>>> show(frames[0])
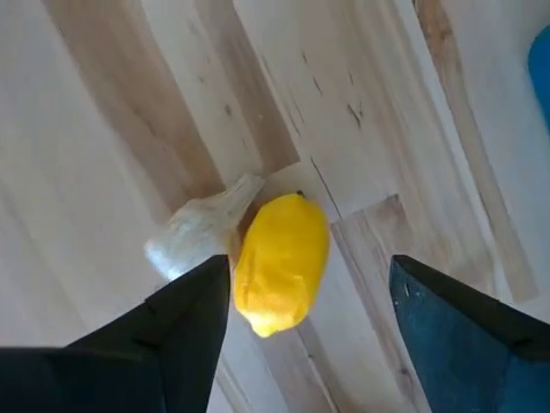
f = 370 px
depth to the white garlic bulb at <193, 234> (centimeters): 17.4
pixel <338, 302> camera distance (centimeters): 22.0
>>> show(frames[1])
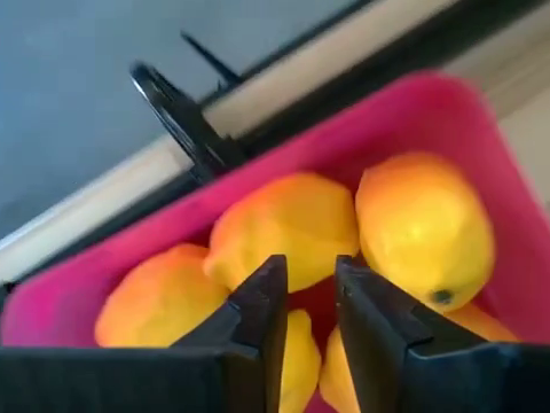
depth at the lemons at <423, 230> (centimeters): 12.3
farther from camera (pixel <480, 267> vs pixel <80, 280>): pixel <80, 280>
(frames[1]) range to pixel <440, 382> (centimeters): 4.9
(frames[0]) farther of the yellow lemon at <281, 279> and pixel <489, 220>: pixel <489, 220>
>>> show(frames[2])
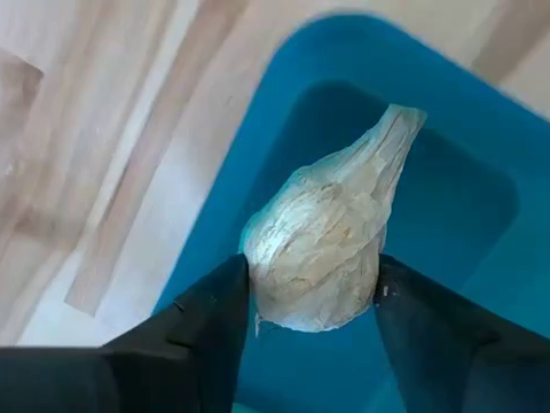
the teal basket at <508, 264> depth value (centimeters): 16.2
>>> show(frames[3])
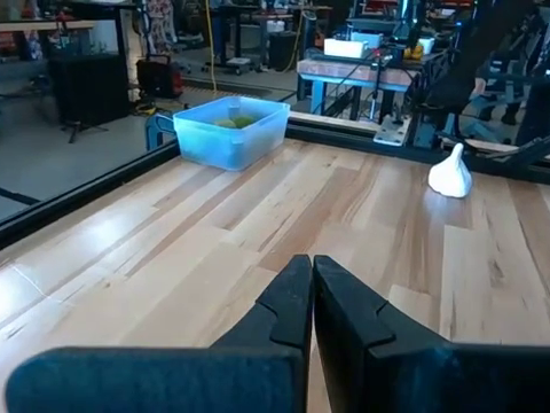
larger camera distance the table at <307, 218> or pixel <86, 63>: pixel <86, 63>
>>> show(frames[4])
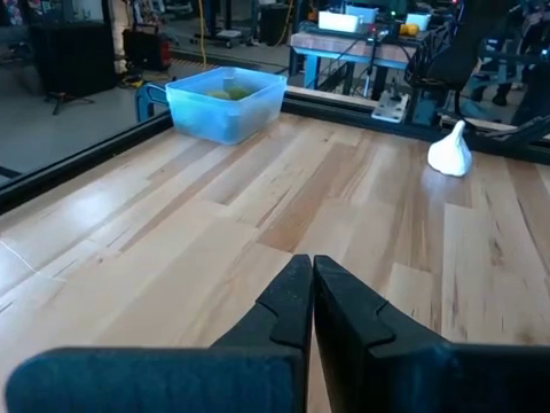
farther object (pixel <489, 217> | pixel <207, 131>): pixel <207, 131>
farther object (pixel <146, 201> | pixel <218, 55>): pixel <218, 55>
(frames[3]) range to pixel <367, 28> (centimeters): 244.6
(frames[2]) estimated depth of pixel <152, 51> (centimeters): 14.6
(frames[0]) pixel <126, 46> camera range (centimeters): 19.2
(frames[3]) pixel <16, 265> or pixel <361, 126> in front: pixel <16, 265>
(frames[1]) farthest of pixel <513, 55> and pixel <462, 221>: pixel <513, 55>
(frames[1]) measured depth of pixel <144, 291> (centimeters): 15.1
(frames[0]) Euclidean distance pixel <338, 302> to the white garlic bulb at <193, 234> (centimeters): 9.9
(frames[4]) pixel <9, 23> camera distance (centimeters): 334.4
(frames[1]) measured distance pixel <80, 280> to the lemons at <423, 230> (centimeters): 13.1
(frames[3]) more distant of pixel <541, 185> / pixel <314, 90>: pixel <314, 90>
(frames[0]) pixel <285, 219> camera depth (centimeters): 17.6
